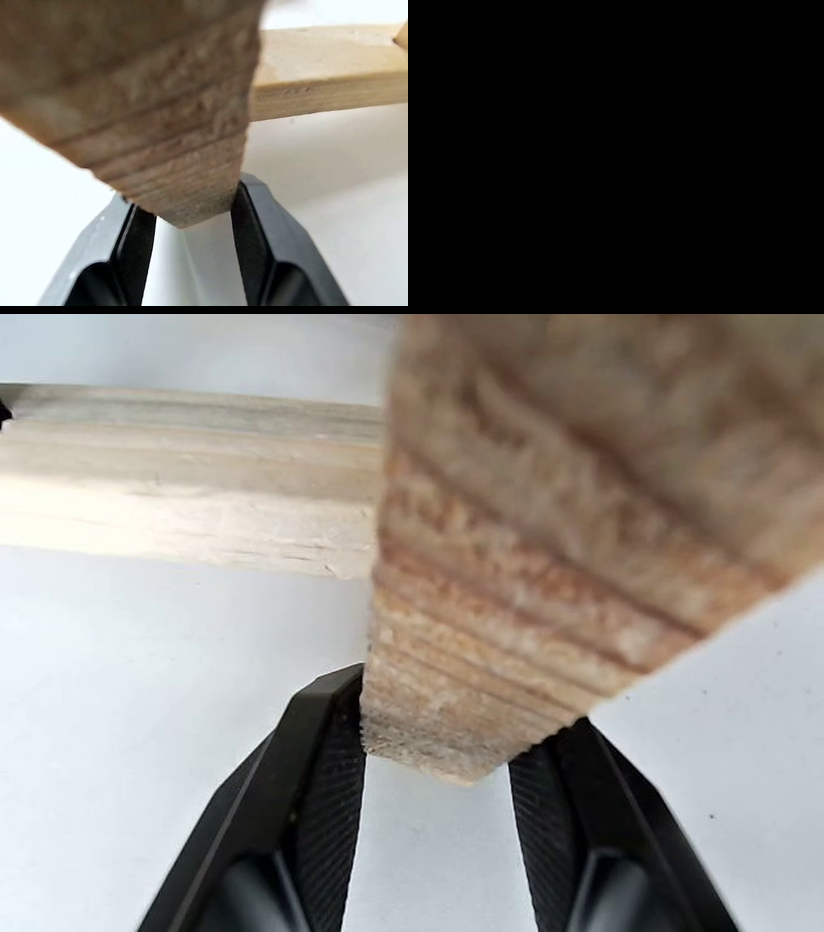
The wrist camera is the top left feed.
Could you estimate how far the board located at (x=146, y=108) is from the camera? About 0.041 meters from the camera.
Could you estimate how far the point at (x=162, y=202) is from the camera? About 0.066 meters from the camera.
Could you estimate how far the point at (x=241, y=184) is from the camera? About 0.073 meters from the camera.
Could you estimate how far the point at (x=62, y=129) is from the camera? About 0.039 meters from the camera.
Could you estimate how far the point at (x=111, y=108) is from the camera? About 0.038 meters from the camera.
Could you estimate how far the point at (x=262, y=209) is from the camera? About 0.063 meters from the camera.
